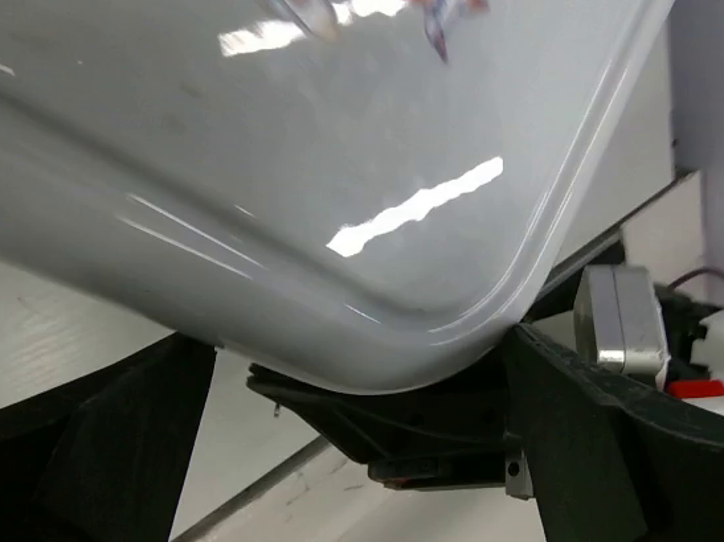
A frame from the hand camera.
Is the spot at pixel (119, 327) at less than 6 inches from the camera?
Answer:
nope
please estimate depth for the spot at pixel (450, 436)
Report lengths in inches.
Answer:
9.1 inches
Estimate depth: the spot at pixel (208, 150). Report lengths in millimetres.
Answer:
124 millimetres
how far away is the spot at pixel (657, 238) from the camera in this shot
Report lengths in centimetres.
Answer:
62.7 centimetres
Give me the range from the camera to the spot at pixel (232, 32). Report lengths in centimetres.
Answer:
13.3 centimetres
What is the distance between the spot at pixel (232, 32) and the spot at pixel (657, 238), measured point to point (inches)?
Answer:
25.1 inches
